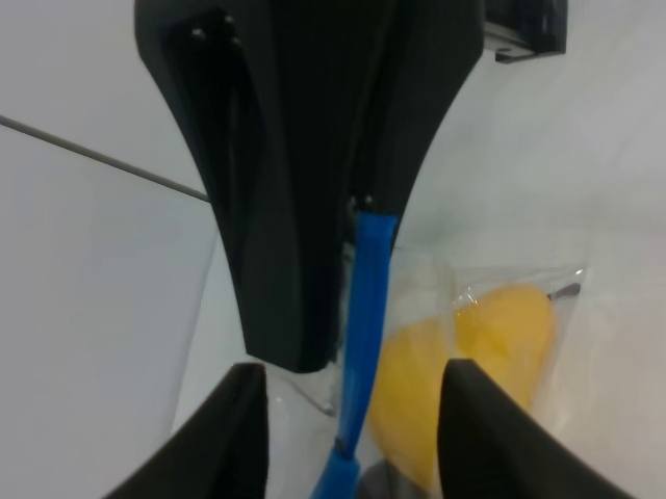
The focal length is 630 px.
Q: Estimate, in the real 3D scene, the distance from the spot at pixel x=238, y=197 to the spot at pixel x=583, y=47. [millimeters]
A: 235
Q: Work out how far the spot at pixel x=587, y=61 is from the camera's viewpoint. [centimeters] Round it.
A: 32
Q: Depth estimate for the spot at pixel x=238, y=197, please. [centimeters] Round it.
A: 16
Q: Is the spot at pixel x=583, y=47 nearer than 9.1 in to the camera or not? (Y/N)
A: N
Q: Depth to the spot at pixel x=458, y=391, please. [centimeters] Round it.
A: 11
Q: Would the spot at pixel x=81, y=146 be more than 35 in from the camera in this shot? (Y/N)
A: N
